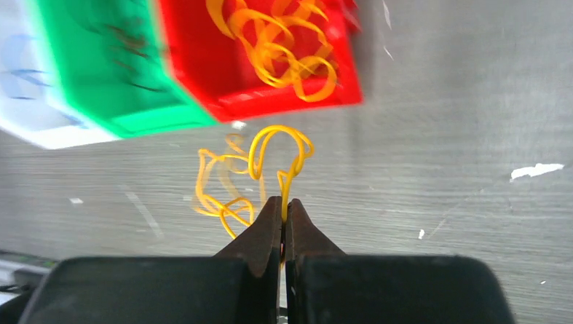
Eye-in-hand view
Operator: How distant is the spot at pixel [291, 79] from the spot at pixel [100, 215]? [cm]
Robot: 33.4
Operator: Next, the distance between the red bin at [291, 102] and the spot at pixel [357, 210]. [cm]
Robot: 11.1
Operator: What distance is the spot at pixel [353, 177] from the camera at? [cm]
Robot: 26.5
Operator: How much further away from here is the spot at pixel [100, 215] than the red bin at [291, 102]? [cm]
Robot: 17.9
